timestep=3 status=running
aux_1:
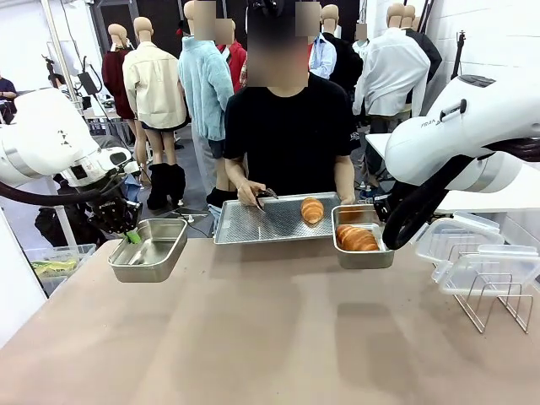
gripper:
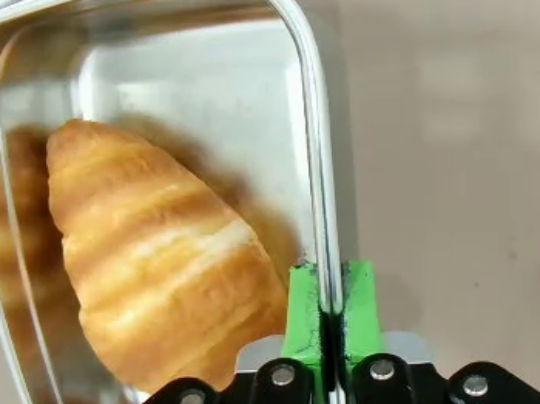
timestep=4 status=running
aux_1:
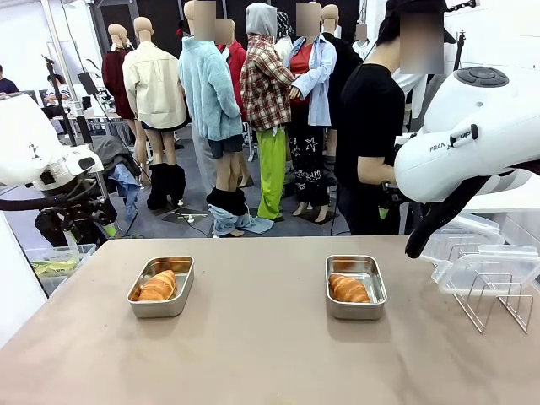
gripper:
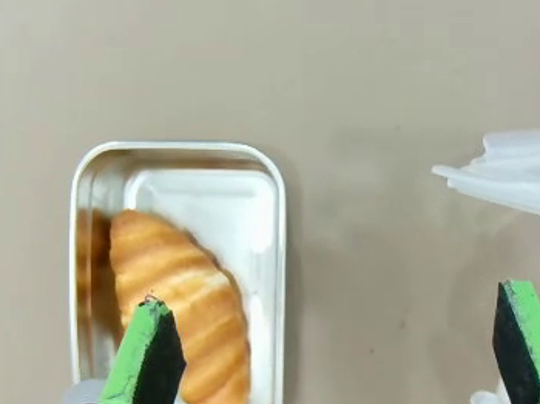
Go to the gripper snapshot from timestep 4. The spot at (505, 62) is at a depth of 13 inches.
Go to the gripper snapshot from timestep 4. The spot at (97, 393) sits 4 inches from the camera.
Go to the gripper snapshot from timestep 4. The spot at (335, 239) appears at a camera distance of 14 inches.
